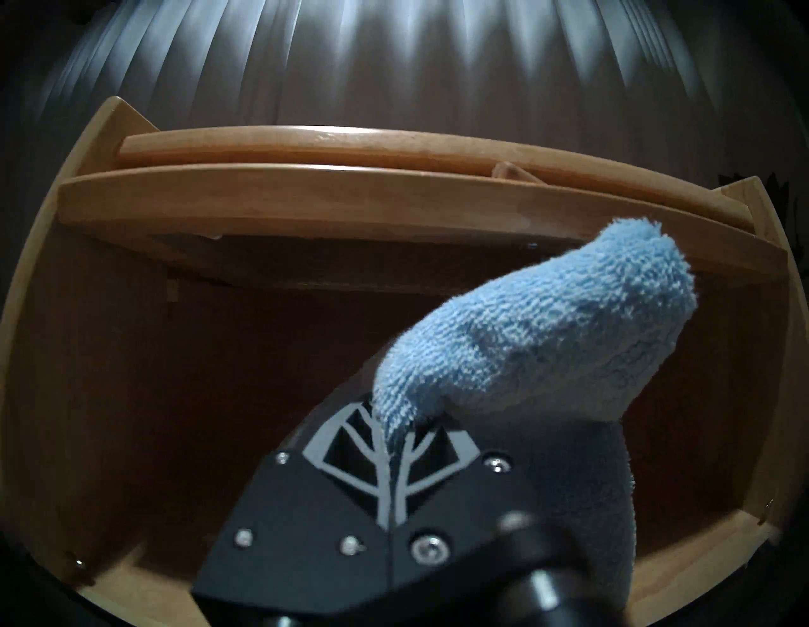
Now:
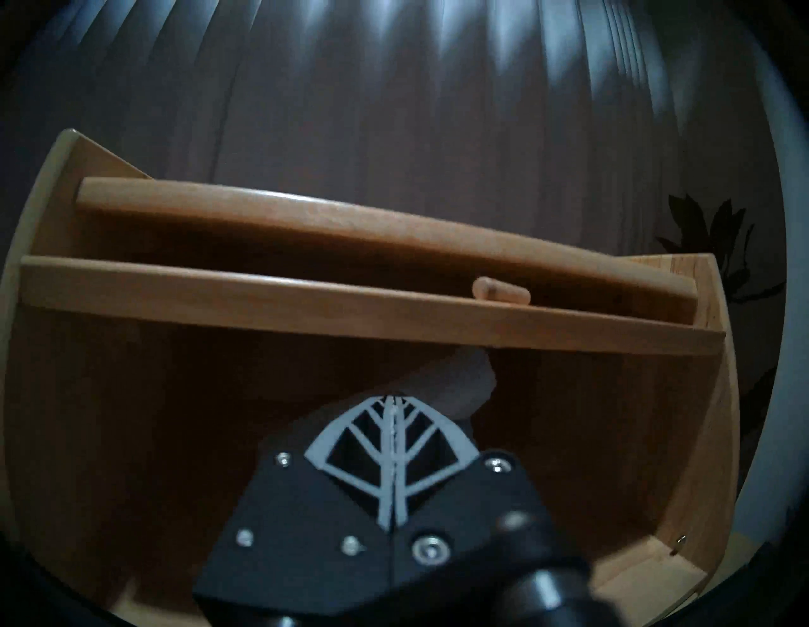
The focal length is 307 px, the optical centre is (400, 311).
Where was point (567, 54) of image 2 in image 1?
[594, 50]
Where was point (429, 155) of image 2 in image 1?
hidden
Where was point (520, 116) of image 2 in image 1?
[555, 114]
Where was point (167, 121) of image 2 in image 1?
hidden
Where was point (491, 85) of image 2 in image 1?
[522, 88]
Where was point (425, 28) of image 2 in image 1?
[449, 44]
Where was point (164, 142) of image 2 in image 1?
hidden
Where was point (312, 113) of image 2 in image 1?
hidden
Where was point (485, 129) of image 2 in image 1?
[521, 131]
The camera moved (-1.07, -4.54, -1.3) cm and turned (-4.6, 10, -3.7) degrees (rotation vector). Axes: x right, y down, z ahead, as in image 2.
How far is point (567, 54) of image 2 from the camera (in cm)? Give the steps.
Same point in image 1: (594, 50)
Lens distortion: too large to triangulate
Depth by eye ≈ 106.1 cm
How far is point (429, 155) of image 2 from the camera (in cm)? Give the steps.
Same point in image 1: hidden, so can't triangulate
Depth by eye ≈ 100.4 cm
